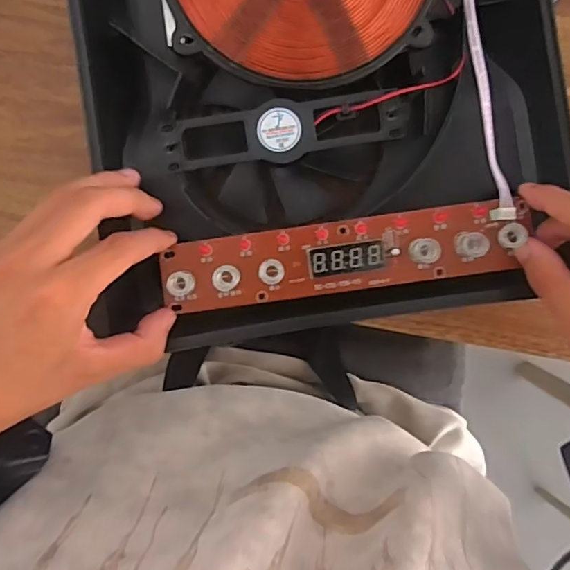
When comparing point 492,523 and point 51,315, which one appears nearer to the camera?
point 51,315

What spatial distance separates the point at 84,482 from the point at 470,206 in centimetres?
26.6

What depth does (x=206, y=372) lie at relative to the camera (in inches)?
18.12

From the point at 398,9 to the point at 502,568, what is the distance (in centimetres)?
32.9

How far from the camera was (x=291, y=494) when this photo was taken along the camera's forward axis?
0.286m

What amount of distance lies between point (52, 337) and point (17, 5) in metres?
0.243

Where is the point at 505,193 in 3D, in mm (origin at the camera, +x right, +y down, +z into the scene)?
(122, -53, 292)

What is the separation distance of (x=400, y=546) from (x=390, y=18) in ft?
0.901

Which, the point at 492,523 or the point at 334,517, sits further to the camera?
the point at 492,523

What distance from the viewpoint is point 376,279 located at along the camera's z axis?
0.300 m

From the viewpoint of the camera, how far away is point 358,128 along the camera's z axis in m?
0.317

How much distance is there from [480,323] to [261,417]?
0.520 ft

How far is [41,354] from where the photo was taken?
240 millimetres

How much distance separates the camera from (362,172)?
0.315m

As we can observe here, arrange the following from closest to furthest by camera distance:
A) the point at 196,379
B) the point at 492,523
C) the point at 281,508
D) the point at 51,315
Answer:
the point at 51,315 → the point at 281,508 → the point at 492,523 → the point at 196,379

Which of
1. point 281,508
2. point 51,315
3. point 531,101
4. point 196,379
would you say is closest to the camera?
point 51,315

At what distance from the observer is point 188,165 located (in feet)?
0.977

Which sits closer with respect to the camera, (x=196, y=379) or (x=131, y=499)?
(x=131, y=499)

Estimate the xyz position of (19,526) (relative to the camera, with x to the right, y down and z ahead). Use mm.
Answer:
(-137, 121, 288)

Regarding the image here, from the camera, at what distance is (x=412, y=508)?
11.68 inches

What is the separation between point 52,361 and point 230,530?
0.372ft

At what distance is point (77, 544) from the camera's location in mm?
276

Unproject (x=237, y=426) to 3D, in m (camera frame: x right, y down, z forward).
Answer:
(-0.031, 0.089, 0.359)
